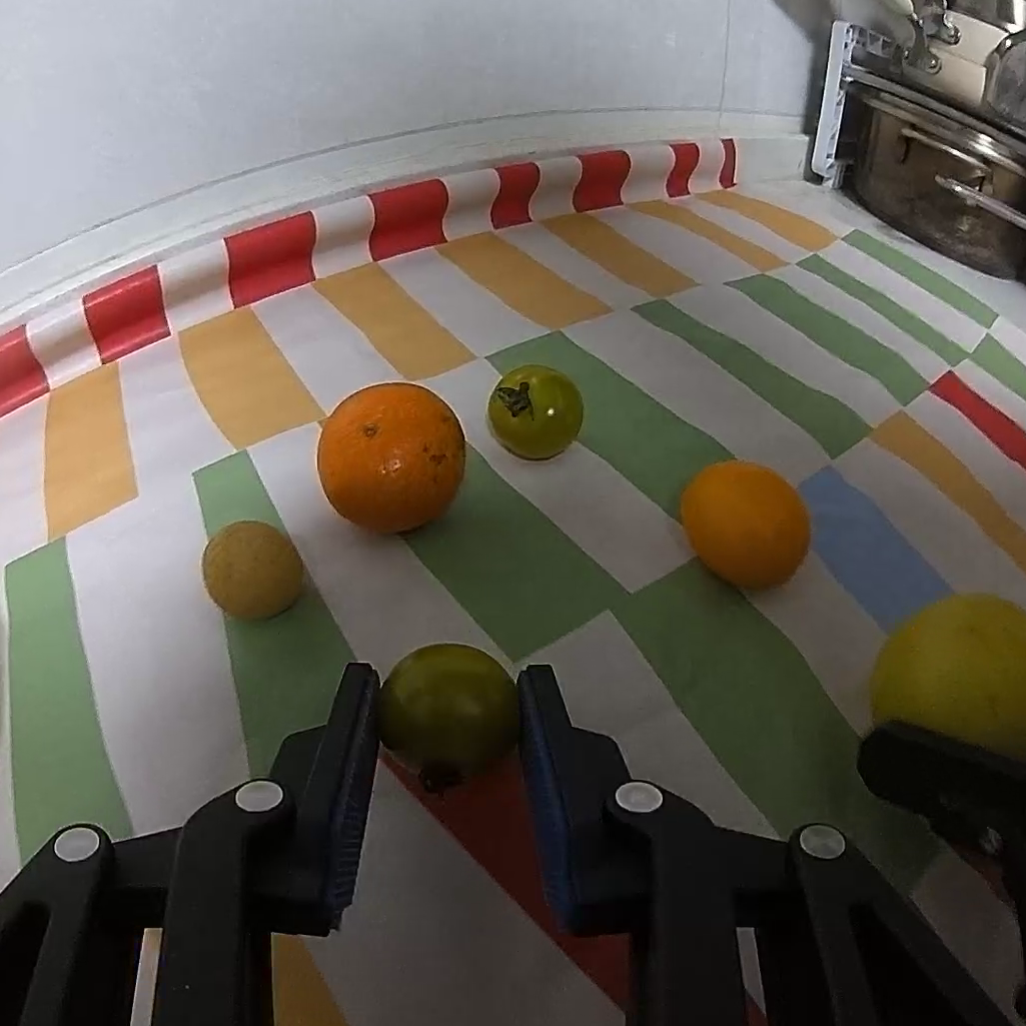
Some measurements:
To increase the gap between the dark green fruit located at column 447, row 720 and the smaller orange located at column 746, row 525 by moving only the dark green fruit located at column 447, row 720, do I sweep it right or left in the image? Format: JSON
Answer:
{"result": "left"}
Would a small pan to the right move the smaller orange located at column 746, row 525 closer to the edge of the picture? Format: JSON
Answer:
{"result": "no"}
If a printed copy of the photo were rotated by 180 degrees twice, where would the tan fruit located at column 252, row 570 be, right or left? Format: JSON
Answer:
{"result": "left"}
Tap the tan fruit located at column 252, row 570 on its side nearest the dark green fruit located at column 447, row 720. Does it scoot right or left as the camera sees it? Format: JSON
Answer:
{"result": "left"}
